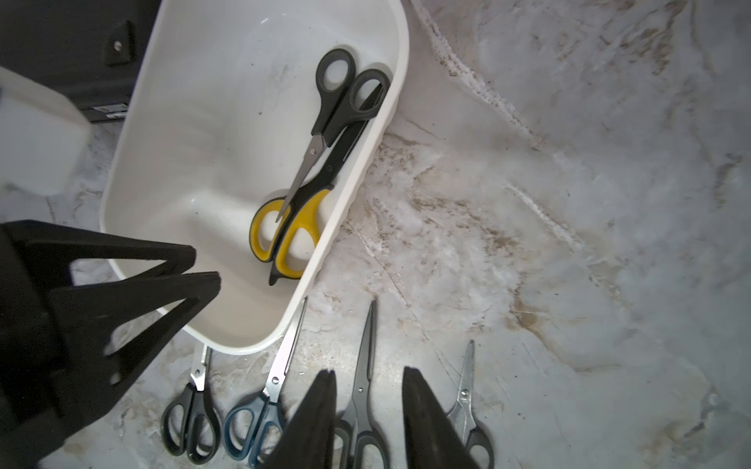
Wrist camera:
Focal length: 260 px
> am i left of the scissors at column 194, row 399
no
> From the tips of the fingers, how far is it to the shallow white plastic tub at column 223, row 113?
Measured at the fingertips, my distance to the shallow white plastic tub is 0.240 meters.
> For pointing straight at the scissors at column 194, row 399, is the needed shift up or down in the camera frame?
In the wrist camera frame, the gripper points at the scissors at column 194, row 399 by going down.
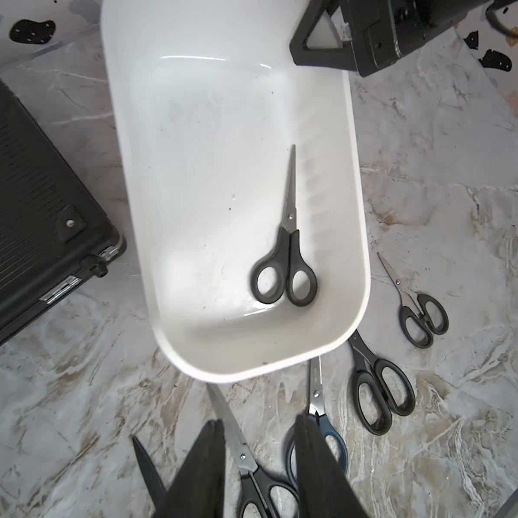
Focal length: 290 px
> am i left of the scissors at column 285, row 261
yes
